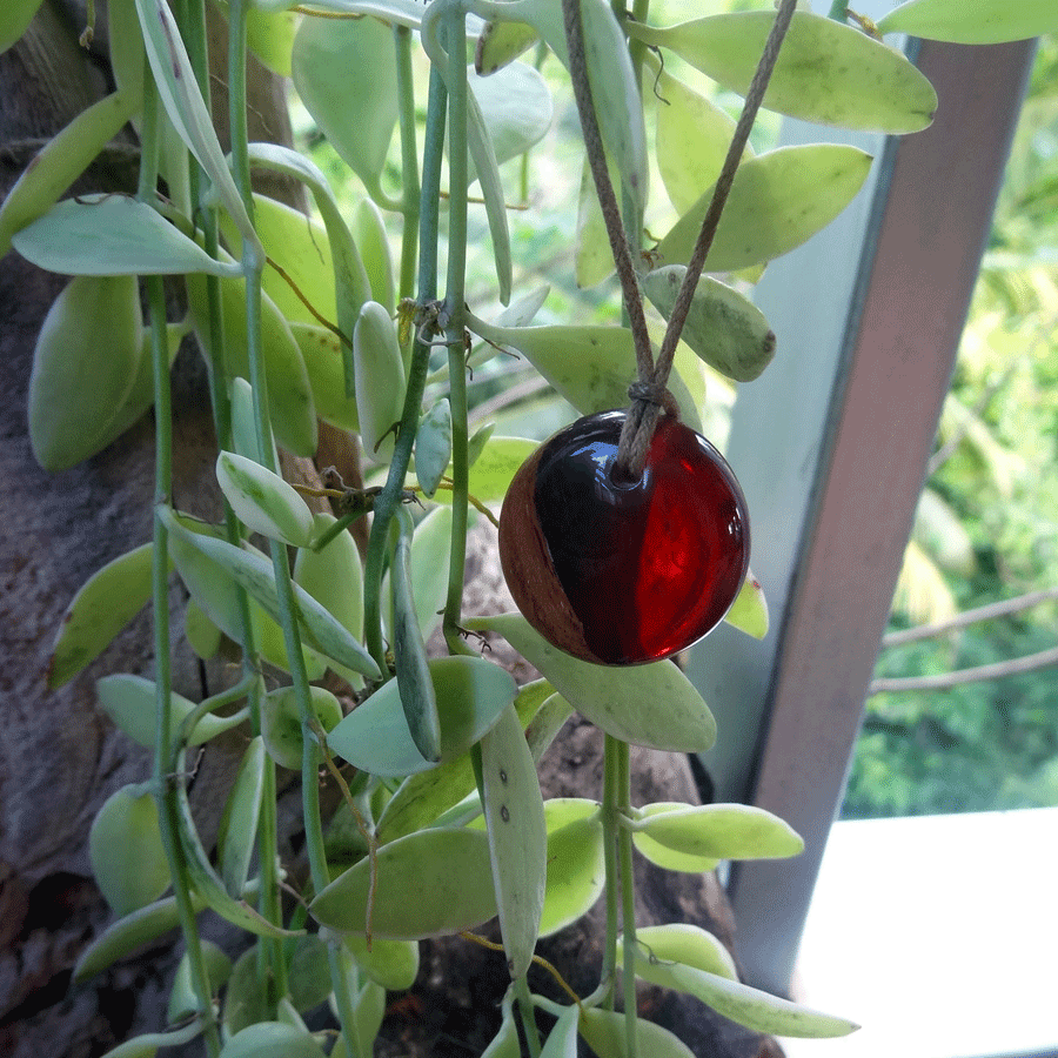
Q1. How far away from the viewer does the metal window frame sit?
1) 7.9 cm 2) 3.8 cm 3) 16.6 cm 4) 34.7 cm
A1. 4)

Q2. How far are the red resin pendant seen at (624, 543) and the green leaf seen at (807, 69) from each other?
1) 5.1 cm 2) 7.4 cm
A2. 2)

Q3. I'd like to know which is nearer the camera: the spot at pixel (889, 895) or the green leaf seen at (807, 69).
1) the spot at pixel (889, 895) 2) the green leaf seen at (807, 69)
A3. 2)

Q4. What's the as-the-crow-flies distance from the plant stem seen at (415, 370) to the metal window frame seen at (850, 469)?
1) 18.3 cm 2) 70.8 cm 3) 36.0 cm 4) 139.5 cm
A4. 1)

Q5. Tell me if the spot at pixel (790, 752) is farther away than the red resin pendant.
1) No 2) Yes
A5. 2)

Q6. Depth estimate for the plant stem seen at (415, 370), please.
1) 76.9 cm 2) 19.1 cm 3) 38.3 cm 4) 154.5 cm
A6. 2)

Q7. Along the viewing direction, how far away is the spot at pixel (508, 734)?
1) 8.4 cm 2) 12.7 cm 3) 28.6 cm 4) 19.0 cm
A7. 4)

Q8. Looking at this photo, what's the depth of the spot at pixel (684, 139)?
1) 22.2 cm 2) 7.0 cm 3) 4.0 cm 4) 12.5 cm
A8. 1)

